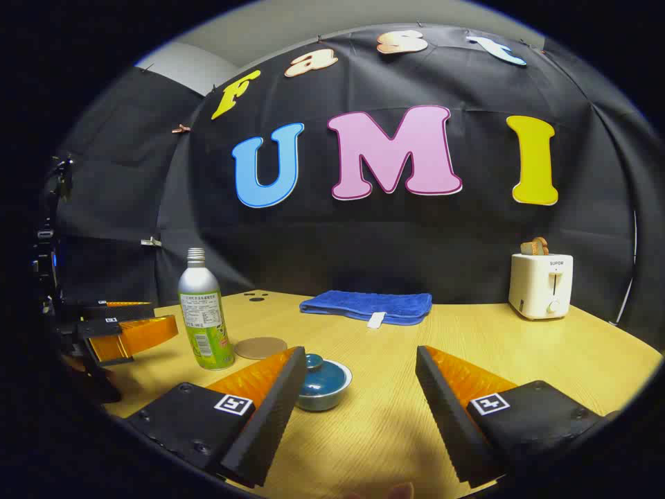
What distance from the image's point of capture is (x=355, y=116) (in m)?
0.583

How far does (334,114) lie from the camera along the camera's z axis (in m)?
0.615

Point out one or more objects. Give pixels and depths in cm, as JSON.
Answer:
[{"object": "lidded teacup", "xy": [322, 380], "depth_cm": 18.0}, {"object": "coaster", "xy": [260, 347], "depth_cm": 35.0}]

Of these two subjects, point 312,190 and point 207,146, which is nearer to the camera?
point 312,190

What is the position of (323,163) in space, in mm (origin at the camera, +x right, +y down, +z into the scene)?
(-34, -312, 668)

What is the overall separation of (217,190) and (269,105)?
0.465 metres

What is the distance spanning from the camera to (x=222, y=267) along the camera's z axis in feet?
3.114

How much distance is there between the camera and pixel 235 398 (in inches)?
2.67

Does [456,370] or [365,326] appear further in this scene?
[365,326]

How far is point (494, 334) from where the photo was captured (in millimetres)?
320

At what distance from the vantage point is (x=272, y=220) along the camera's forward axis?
2.581ft

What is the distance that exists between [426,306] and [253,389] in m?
0.539

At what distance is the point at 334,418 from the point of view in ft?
0.550

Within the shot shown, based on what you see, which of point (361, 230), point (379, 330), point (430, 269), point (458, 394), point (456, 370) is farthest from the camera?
point (361, 230)

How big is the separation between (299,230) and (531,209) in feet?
2.400

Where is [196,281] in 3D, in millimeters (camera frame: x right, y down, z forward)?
(-180, 44, 250)

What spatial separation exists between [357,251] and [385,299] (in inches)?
7.45

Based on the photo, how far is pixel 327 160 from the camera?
2.168 ft
